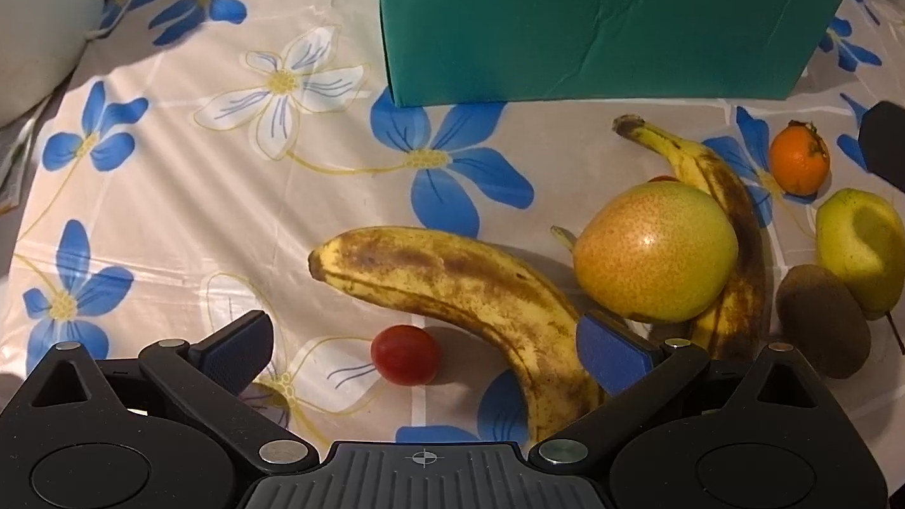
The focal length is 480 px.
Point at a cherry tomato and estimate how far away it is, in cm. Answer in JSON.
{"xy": [405, 355], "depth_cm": 17.8}
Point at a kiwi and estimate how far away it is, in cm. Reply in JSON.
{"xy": [821, 329], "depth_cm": 15.8}
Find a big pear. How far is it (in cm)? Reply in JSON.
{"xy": [656, 259], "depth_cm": 15.6}
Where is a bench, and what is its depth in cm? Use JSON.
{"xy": [180, 174], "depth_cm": 25.0}
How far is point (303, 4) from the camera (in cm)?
32.6
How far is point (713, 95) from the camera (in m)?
0.256
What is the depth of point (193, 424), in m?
0.067
